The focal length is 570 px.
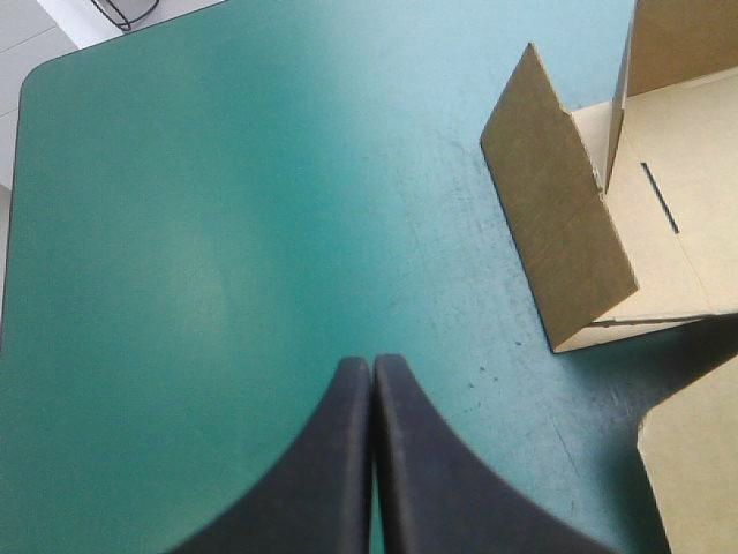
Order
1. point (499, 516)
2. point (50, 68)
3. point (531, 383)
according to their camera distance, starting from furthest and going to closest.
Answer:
point (50, 68)
point (531, 383)
point (499, 516)

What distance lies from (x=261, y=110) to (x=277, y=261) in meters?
0.156

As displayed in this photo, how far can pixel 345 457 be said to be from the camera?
0.260ft

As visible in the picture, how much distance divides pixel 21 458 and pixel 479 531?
0.479 m

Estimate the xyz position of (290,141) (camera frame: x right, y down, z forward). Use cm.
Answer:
(-6.6, -9.5, 50.5)

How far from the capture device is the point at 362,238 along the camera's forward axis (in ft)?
1.474

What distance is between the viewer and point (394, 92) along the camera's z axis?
502 millimetres

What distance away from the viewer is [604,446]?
0.354 m

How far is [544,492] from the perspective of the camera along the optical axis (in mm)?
351

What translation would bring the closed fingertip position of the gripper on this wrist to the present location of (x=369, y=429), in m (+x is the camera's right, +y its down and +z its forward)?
(-0.001, -0.001, -0.023)

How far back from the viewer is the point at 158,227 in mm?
496

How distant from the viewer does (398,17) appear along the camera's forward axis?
0.537 metres

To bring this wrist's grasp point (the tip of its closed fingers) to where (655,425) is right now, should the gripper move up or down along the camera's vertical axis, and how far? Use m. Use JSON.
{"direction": "down", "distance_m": 0.062}

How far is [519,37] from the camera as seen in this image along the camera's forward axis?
19.60 inches

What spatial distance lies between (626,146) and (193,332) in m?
0.354

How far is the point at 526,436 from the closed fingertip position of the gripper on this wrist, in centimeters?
28.0

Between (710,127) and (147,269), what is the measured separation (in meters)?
0.446

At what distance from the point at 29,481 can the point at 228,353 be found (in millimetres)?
172

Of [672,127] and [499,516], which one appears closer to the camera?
[499,516]

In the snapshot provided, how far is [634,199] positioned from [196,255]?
1.110ft

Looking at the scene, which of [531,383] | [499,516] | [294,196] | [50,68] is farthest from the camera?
[50,68]

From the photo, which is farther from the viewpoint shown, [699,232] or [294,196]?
[294,196]

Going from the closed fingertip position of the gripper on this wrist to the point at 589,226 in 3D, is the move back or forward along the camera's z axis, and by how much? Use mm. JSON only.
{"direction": "forward", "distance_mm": 203}

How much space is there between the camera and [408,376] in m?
0.103

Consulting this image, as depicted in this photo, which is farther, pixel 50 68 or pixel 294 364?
pixel 50 68

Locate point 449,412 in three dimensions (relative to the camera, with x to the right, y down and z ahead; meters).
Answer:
(0.057, 0.110, 0.381)

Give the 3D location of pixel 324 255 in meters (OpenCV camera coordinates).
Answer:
(-0.031, 0.006, 0.450)
